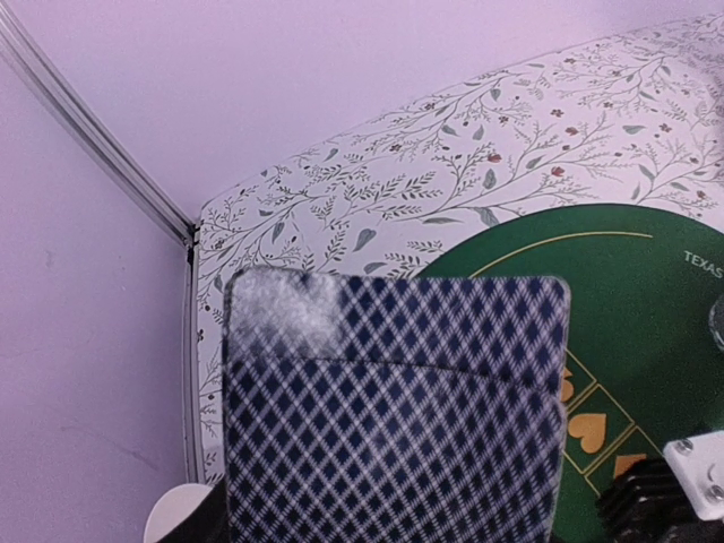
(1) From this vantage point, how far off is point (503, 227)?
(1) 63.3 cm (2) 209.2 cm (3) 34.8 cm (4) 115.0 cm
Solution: (3) 34.8 cm
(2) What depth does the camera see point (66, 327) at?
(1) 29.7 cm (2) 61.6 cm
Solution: (1) 29.7 cm
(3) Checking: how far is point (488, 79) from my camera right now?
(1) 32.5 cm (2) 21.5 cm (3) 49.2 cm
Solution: (3) 49.2 cm
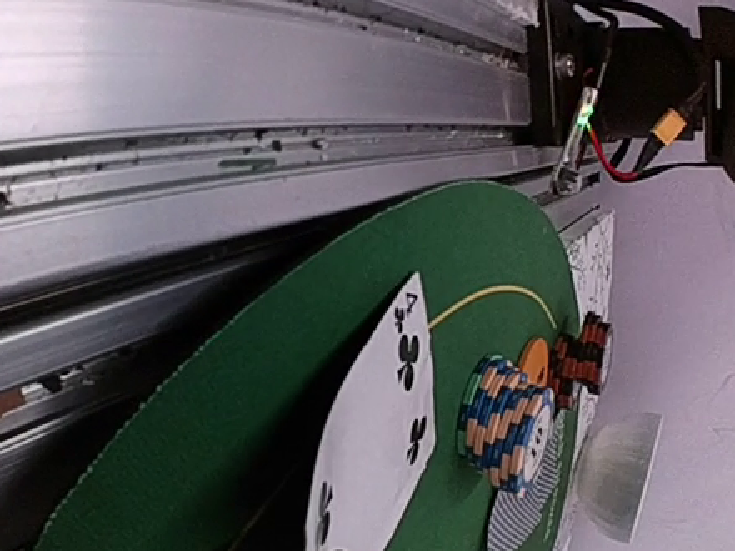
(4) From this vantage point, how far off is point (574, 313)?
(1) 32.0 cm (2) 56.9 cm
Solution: (1) 32.0 cm
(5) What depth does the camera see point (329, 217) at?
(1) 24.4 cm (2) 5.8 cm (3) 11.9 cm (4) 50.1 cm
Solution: (3) 11.9 cm
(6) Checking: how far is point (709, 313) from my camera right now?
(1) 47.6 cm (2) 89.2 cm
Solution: (1) 47.6 cm
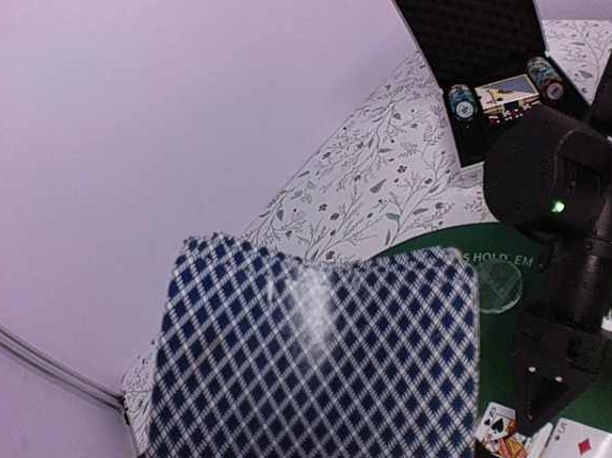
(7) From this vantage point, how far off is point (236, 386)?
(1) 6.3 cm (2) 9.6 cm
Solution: (1) 6.3 cm
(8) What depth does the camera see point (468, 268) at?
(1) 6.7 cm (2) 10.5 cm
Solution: (1) 6.7 cm
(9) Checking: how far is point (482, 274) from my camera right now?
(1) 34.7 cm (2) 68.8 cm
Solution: (1) 34.7 cm
